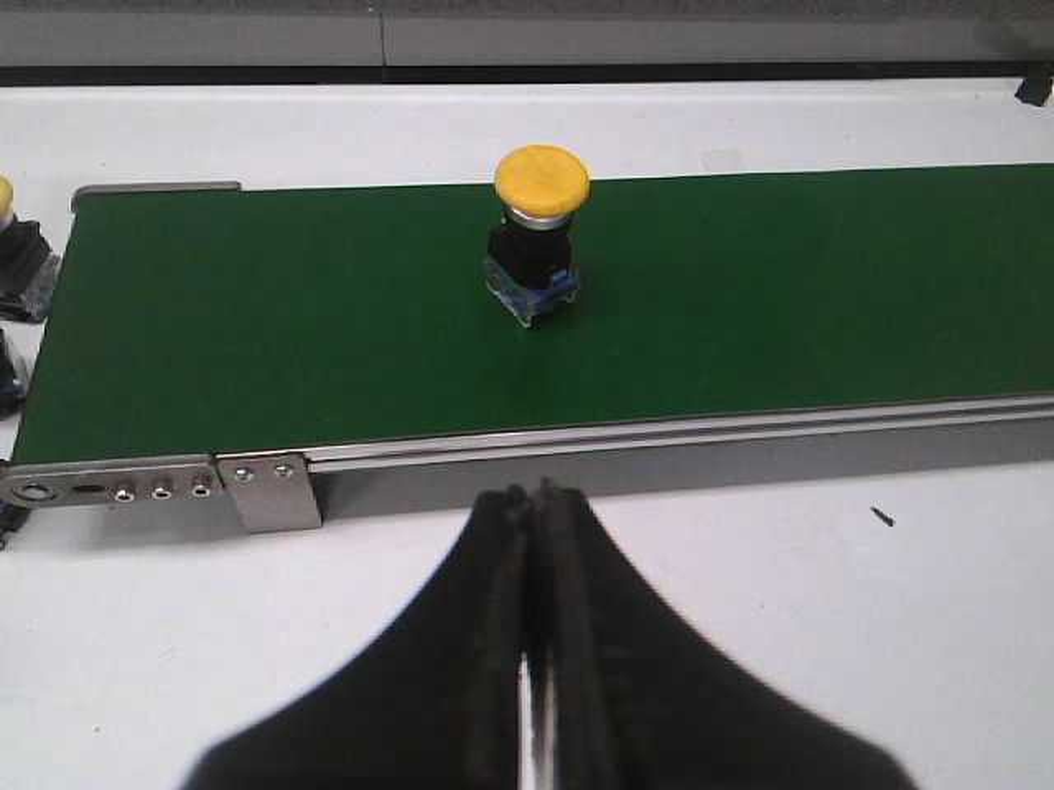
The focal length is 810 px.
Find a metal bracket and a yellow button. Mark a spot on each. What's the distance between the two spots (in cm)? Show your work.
Metal bracket: pixel (269, 486), depth ≈ 33.7 cm
Yellow button: pixel (539, 180), depth ≈ 30.6 cm
Offset across the image ≈ 16.5 cm
Depth offset = 33.7 - 30.6 = 3.1 cm
Total distance = sqrt(offset across the image^2 + depth offset^2) = sqrt(16.5^2 + 3.1^2) = 16.8 cm
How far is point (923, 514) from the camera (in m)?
0.41
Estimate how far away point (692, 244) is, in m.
0.41
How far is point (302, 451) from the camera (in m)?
0.32
